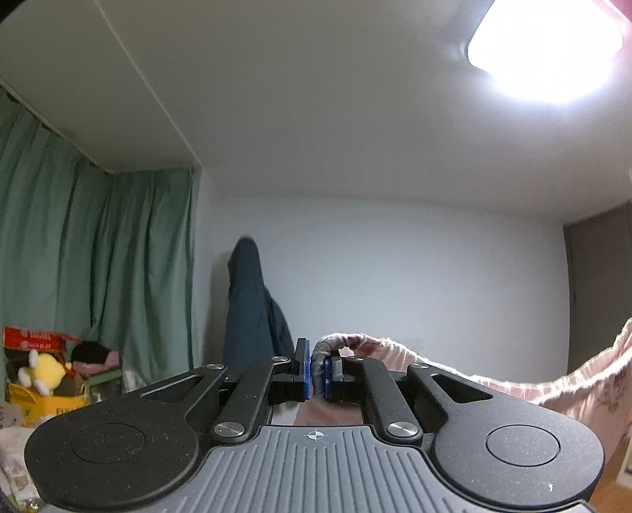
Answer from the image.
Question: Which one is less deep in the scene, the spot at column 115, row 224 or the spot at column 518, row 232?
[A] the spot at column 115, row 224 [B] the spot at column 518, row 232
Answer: A

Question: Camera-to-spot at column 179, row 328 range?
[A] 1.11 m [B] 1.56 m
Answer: B

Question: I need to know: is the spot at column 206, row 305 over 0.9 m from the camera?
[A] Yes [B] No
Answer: A

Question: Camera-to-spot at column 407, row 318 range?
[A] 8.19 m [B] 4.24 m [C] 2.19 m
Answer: C

